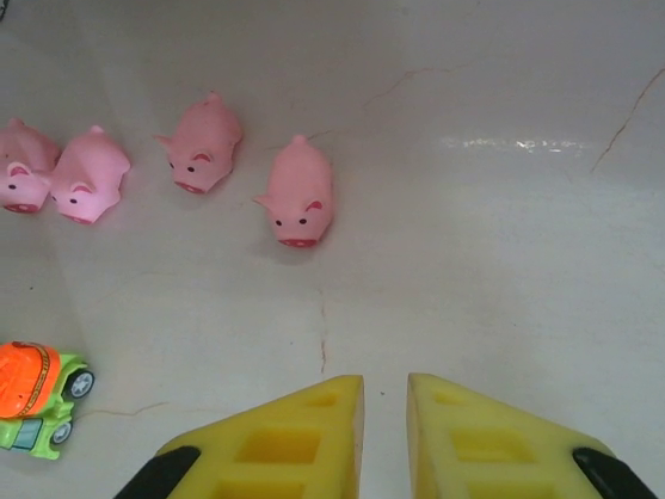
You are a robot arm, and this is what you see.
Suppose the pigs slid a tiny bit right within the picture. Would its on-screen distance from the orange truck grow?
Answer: Yes.
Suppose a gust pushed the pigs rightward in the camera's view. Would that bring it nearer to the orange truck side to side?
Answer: No.
